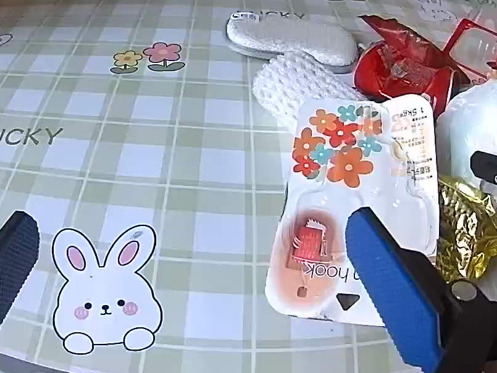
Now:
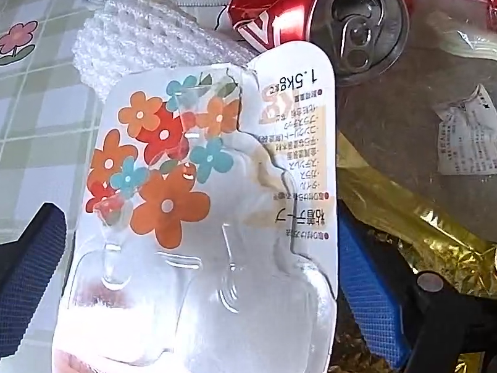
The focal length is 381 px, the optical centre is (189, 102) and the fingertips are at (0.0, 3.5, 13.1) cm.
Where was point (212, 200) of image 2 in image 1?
[374, 164]
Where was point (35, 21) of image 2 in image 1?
[178, 44]
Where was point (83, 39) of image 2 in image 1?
[269, 72]
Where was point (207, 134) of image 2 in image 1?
[365, 134]
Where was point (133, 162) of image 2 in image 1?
[323, 146]
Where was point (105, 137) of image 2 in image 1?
[301, 131]
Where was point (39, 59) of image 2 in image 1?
[192, 74]
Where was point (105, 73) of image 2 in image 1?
[287, 96]
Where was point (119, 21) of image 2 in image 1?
[297, 67]
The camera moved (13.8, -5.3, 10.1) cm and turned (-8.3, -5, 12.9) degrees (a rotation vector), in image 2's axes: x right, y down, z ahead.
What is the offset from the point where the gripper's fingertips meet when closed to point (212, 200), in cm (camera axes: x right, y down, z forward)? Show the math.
Match in image 1: (374, 164)
Lens distortion: too large to triangulate
Depth ≈ 12.2 cm
Right of the camera = (x − centre x) × depth ÷ focal length = (212 − 189) × 12.2 ÷ 381 = 0.7 cm
Down from the camera = (y − centre y) × depth ÷ focal length = (200 − 102) × 12.2 ÷ 381 = 3.1 cm
From the fingertips = (right, down, depth) − fingertips = (0.7, 3.1, 12.2) − (0.0, 3.5, 13.1) = (0.7, -0.4, -0.9) cm
If I closed now, would that point be between the fingertips? yes
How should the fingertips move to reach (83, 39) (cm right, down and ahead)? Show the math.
Match in image 1: (269, 72)
Lens distortion: small
With the camera's turn undone = (269, 72) rotated by (8.3, 5, -12.9) degrees = (291, -7)
Disparity in x = 291 − 83 = 208 px
Pixels from centre = 291 − 189 = 102 px
Depth = (focal length × move right − pixels from centre × move ahead) ÷ disparity = (381 × 13.8 − 102 × 10.1) ÷ 208 = (5257.8 − 1030.2) ÷ 208 = 4227.6 ÷ 208 = 20.3 cm
Right of the camera ≈ -5.9 cm
Down from the camera ≈ -3.5 cm
From the fingertips = (right, down, depth) − fingertips = (-5.9, -3.5, 20.3) − (0.0, 3.5, 13.1) = (-5.9, -7.0, 7.2) cm
If I closed now, would that point be between the fingertips? no
